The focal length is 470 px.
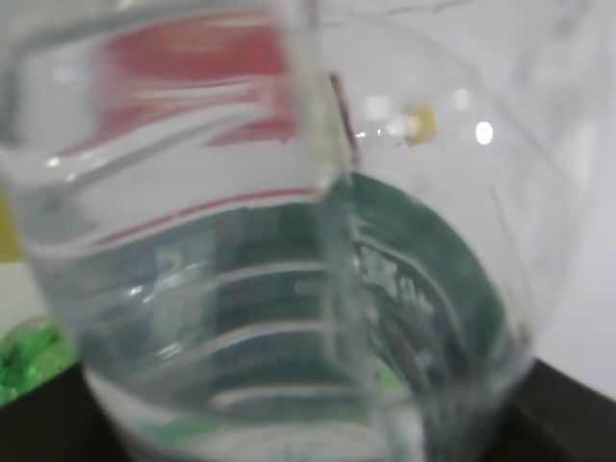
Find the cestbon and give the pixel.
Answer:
(279,278)

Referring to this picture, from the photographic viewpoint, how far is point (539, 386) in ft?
0.233

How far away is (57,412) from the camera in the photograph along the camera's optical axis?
6.7 cm

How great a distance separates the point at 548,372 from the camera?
0.075m

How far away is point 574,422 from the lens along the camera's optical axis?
61mm

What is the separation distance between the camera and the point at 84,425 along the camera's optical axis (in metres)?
0.063

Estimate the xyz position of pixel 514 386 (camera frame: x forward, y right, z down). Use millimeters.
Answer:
(72, 31, 26)

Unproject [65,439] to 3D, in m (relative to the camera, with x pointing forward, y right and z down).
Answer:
(0.059, -0.030, 0.028)

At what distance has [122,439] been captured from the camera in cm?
6.7

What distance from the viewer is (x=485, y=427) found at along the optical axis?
2.60 inches

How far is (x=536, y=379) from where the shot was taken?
0.073m
